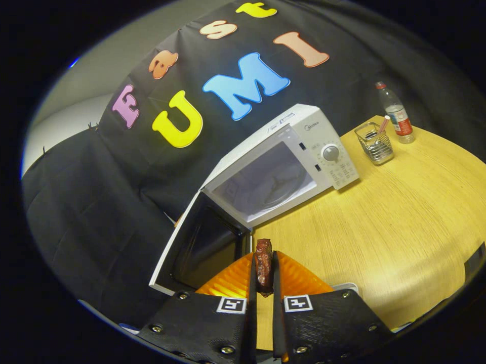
Which sits closer to the camera, the point at (376, 210) or the point at (211, 191), in this frame? Answer in a sentence. From the camera's viewpoint, the closer of the point at (376, 210) and the point at (211, 191) is the point at (376, 210).
Estimate the distance between the camera and the point at (310, 200). Answer in a sentence. The distance between the lens and the point at (310, 200) is 44.0 cm.
Could you check which is nearer to the camera, the point at (152, 164) or the point at (338, 235)? Answer in a sentence. Comparing the point at (152, 164) with the point at (338, 235), the nearer to the camera is the point at (338, 235).
I need to know which is nearer the camera, the point at (350, 213) or the point at (142, 174). Answer in a sentence. Of the point at (142, 174) and the point at (350, 213), the one nearer the lens is the point at (350, 213).
